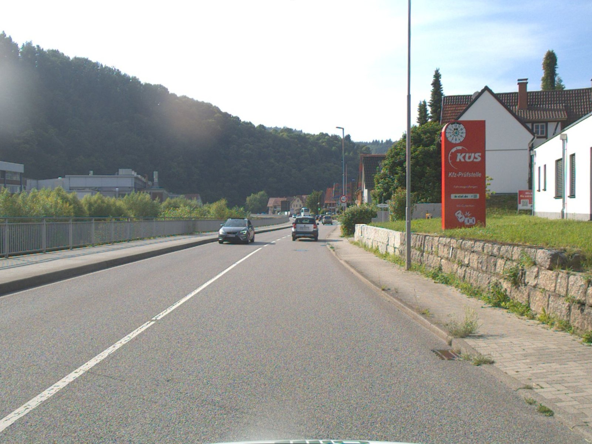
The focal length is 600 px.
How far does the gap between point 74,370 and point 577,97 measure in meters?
50.9

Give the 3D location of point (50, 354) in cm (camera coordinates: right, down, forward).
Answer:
(-279, 144, 677)

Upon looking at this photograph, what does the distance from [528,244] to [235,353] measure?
215 inches

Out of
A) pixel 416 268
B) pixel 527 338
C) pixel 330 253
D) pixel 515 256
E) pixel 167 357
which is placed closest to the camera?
pixel 167 357

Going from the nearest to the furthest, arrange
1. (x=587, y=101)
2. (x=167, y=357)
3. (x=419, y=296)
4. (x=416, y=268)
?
(x=167, y=357) < (x=419, y=296) < (x=416, y=268) < (x=587, y=101)

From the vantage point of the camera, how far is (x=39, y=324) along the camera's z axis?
28.2ft

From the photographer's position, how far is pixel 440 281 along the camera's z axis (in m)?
13.4

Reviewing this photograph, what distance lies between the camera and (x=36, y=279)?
1346 cm

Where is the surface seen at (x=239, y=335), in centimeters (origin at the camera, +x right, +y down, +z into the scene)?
(-75, 144, 798)

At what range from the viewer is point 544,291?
8439 mm

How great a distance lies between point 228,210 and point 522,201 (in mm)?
31456

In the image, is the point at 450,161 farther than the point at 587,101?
No

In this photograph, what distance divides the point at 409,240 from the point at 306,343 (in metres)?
9.63

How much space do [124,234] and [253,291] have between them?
18757mm

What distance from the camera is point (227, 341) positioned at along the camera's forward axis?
7.64 meters

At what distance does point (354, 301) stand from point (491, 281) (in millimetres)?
2522

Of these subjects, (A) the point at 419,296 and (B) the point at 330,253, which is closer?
(A) the point at 419,296

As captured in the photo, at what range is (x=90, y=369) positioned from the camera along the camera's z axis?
6.01 metres

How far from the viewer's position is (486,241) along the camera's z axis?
11.5 m

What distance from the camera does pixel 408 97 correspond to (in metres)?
16.5

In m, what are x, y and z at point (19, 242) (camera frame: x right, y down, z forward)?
(-8.86, 0.62, 19.05)

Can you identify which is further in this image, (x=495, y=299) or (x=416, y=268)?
(x=416, y=268)

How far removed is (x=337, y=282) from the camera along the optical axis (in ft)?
48.9
